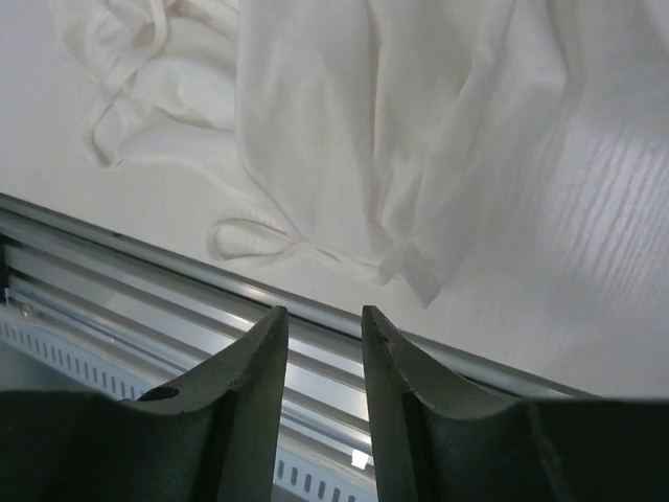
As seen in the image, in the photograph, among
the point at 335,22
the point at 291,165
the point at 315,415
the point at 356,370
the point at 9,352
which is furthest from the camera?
the point at 9,352

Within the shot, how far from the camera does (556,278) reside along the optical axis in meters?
0.19

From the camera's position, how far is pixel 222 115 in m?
0.20

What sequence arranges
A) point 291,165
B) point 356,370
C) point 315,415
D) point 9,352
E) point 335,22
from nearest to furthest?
1. point 335,22
2. point 291,165
3. point 356,370
4. point 315,415
5. point 9,352

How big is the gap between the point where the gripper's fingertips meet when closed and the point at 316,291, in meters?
0.10

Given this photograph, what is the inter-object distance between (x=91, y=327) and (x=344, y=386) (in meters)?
0.23

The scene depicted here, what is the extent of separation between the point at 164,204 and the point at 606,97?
9.81 inches

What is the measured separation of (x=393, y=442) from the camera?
76 mm

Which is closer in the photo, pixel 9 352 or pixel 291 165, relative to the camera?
pixel 291 165

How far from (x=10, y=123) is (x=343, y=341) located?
301 mm

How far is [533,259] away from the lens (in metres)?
0.19

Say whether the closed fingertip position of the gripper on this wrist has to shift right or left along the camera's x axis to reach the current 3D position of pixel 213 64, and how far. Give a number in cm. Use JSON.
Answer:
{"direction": "left", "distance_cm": 5.4}

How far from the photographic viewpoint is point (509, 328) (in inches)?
8.06

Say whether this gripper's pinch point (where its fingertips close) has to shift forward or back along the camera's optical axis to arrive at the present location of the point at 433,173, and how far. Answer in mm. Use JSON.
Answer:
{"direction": "forward", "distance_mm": 22}

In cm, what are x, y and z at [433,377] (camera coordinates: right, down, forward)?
(2.0, 2.5, 8.3)

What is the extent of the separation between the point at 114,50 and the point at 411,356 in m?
0.21

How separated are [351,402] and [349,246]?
110mm

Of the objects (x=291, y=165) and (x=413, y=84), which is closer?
(x=413, y=84)

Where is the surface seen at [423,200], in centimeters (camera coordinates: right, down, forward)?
(3.8, -2.3, 17.4)

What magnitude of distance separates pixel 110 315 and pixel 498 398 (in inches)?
13.27

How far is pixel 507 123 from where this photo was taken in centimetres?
16.9

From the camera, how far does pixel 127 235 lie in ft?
0.98

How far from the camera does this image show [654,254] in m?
0.17

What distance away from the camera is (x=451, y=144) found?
0.17m

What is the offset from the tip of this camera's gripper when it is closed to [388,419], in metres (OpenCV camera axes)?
(0.015, 0.014, -0.065)

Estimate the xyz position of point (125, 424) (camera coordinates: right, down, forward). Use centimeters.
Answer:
(-1.9, 1.5, 3.6)

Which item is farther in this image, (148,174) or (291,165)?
(148,174)
